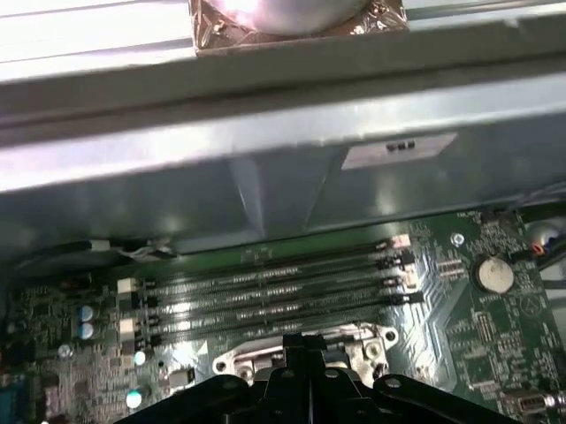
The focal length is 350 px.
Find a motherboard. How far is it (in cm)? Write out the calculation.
Pixel: (435, 299)
Endpoints: (6, 318), (552, 317)
Apparent size = √((552 − 6)² + (318 − 317)²) = 546 px
Real size ≈ 30.9 cm
Distance = focal length × real size / apparent size = 350 × 30.9 / 546 = 19.8 cm
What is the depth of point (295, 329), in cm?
19.5
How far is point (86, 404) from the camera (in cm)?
18.5
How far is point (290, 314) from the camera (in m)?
0.196
